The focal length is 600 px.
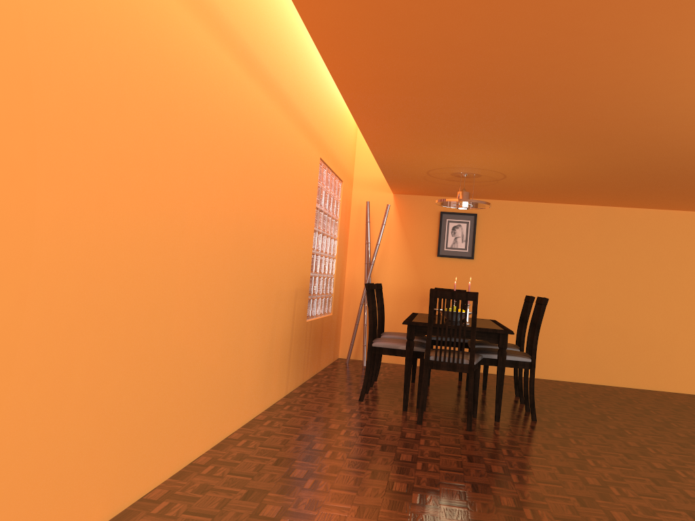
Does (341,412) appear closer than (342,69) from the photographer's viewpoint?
No

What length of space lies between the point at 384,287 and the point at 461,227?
977 millimetres

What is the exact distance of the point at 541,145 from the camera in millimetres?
3633

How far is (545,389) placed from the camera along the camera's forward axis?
17.0 ft

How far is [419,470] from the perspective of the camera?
2659mm

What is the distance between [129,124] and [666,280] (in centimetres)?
537

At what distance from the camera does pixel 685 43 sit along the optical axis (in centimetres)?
205

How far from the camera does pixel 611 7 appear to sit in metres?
1.84

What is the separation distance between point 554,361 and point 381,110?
3.67 meters

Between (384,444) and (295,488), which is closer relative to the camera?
(295,488)

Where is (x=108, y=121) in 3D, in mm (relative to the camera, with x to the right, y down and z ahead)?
(-684, -400, 1725)

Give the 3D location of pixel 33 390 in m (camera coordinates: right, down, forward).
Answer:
(-0.78, 0.32, 1.49)

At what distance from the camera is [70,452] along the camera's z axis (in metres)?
1.66

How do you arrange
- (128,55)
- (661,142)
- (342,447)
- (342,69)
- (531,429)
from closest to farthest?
(128,55)
(342,69)
(342,447)
(661,142)
(531,429)

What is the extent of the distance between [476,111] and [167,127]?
162 centimetres

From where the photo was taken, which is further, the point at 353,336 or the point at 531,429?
the point at 353,336

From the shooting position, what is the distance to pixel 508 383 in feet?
17.6

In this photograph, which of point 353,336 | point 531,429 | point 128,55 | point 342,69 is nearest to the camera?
point 128,55

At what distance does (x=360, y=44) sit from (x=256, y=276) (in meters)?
1.39

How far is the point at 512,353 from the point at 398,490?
1848 mm

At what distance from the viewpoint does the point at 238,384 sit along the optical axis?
3.05m

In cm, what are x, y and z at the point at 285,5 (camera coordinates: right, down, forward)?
(-35, -142, 335)

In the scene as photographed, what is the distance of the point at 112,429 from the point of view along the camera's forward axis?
1.87m
